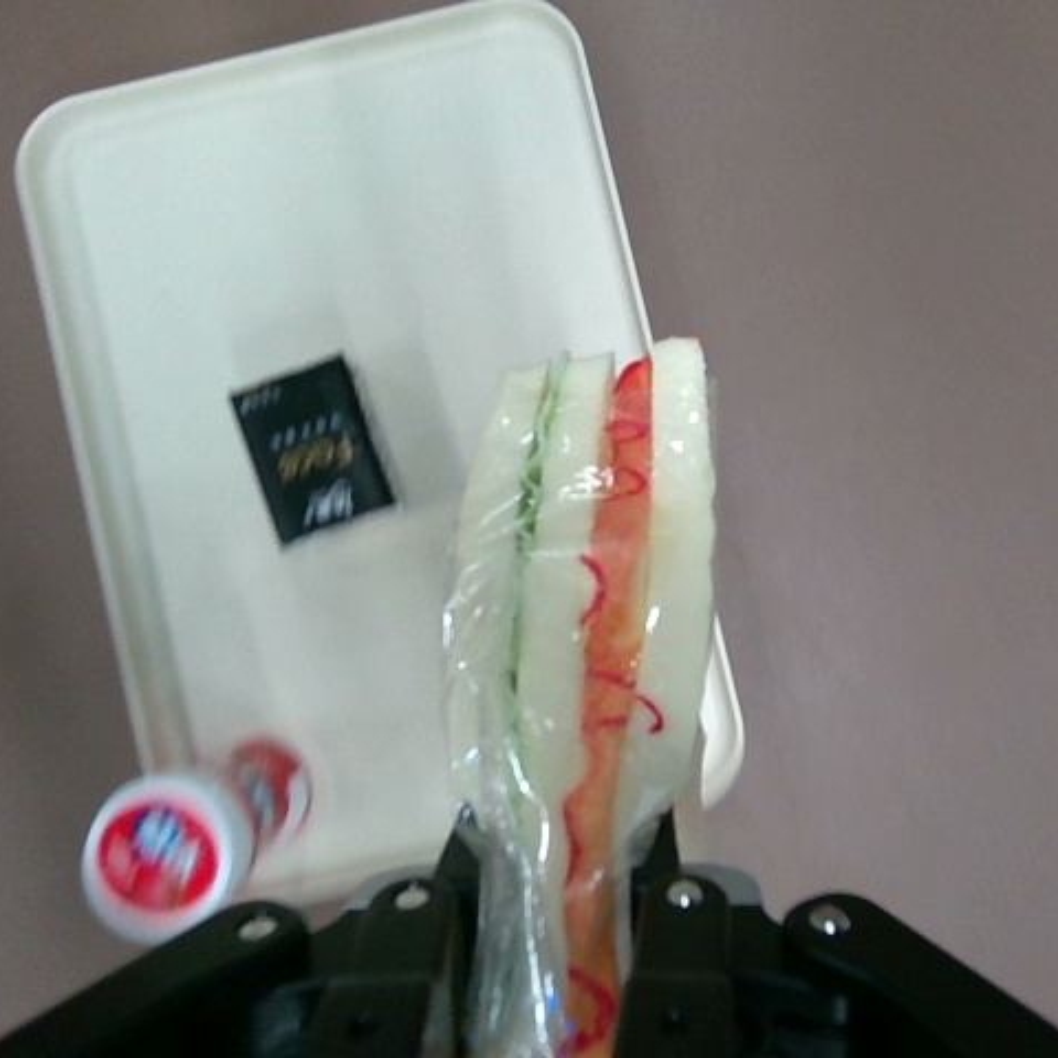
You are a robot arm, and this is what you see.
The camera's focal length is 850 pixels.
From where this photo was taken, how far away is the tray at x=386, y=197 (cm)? roughly 39.3cm
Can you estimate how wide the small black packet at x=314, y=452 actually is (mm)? roughly 50mm
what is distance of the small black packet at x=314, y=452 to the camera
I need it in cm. roughly 36.1cm
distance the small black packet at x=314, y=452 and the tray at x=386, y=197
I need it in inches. roughly 5.0in
